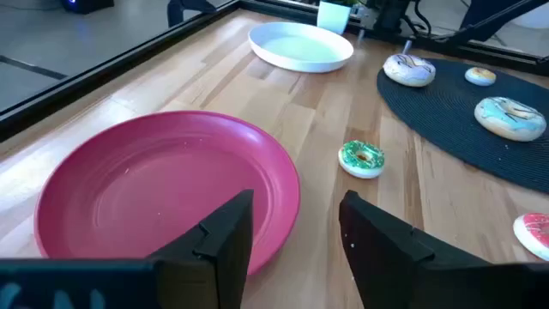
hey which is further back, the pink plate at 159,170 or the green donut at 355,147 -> Of the pink plate at 159,170 and the green donut at 355,147, the camera is farther from the green donut.
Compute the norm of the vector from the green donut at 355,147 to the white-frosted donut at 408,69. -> The actual distance between the green donut at 355,147 and the white-frosted donut at 408,69 is close to 23.5 cm.
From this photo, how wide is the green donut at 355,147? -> To fit around the green donut at 355,147, the fingers should spread 4.4 cm.
